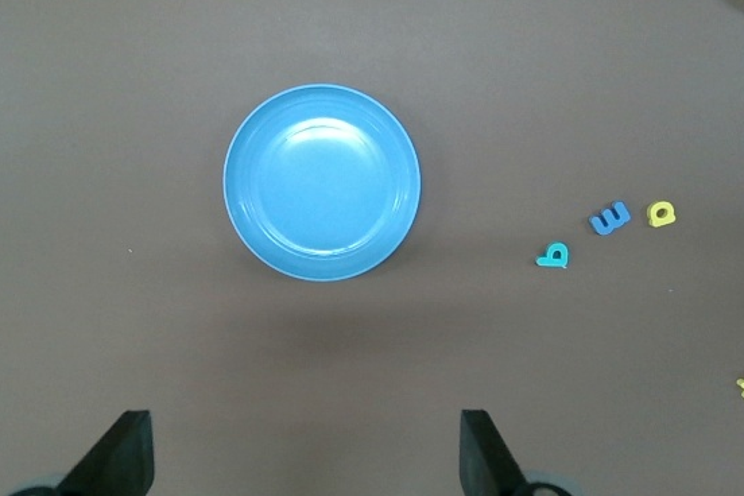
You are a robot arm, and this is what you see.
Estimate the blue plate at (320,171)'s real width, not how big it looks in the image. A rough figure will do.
196 millimetres

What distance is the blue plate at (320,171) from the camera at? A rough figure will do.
538 millimetres

